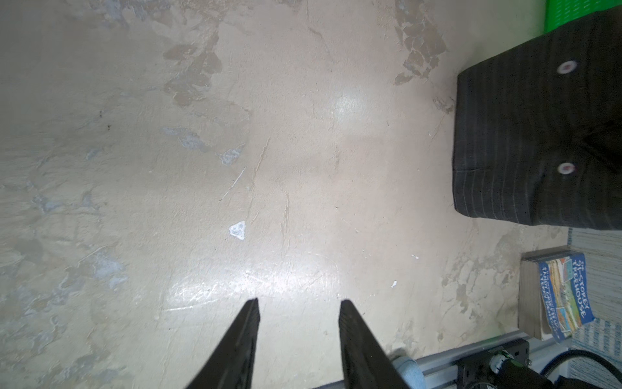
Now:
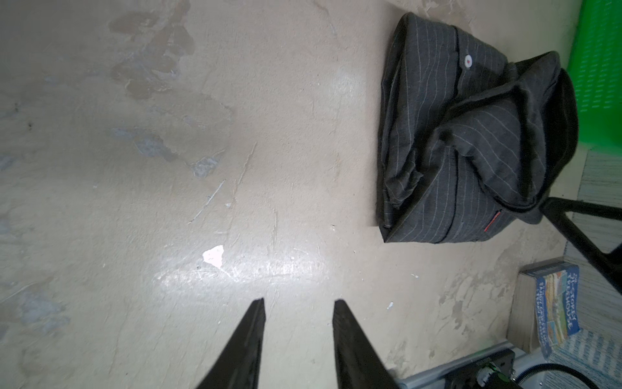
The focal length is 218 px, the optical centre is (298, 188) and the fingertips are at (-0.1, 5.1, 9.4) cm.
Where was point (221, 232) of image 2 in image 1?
[244, 210]
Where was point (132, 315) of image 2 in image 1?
[174, 277]
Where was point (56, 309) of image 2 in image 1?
[119, 268]
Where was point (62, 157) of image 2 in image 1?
[128, 149]
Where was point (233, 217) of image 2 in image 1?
[253, 197]
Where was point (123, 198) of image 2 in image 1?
[170, 181]
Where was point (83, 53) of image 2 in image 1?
[145, 75]
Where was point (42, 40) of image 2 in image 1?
[119, 67]
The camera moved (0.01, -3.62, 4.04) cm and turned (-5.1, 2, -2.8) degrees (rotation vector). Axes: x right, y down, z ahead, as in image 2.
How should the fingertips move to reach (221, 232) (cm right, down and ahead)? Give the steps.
Same point in image 1: (244, 210)
Lens distortion: small
With the camera's turn undone = (244, 210) rotated by (5.1, -2, 2.8) degrees = (236, 188)
Parallax in y = 188 − 232 = -44 px
Pixels from centre = 188 − 188 = 0 px
Depth = (focal length × move down − pixels from centre × move ahead) ÷ parallax = (218 × (-3.62) − 0 × 4.04) ÷ (-44) = (-789.16 − 0) ÷ (-44) = -789.16 ÷ (-44) = 17.9 cm
Right of the camera ≈ -6.3 cm
Down from the camera ≈ 3.4 cm
From the fingertips = (right, down, depth) − fingertips = (-6.3, 3.4, 17.9) − (-0.1, 5.1, 9.4) = (-6.2, -1.7, 8.5) cm
Would the fingertips close on that exact spot? no
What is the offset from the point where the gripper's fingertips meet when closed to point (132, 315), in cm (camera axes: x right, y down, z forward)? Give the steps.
Same point in image 1: (174, 277)
Lens distortion: small
With the camera's turn undone = (174, 277) rotated by (5.1, -2, 2.8) degrees = (164, 250)
Parallax in y = 250 − 315 = -65 px
Pixels from centre = 250 − 188 = 62 px
Depth = (focal length × move down − pixels from centre × move ahead) ÷ parallax = (218 × (-3.62) − 62 × 4.04) ÷ (-65) = (-789.16 − 250.48) ÷ (-65) = -1039.64 ÷ (-65) = 16.0 cm
Right of the camera ≈ -12.2 cm
Down from the camera ≈ 8.8 cm
From the fingertips = (right, down, depth) − fingertips = (-12.2, 8.8, 16.0) − (-0.1, 5.1, 9.4) = (-12.1, 3.7, 6.6) cm
Would the fingertips close on that exact spot? no
